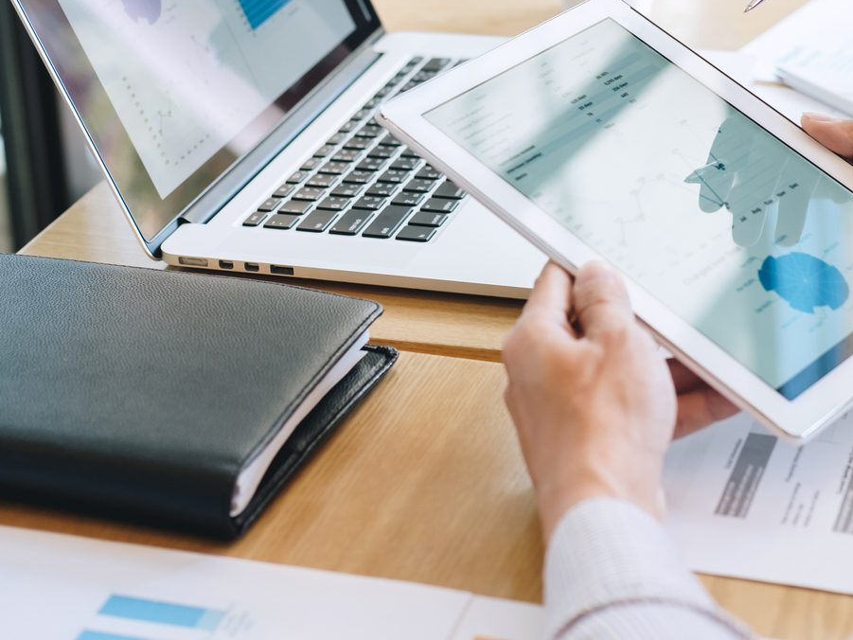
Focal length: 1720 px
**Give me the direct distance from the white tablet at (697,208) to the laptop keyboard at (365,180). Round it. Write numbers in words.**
seventeen centimetres

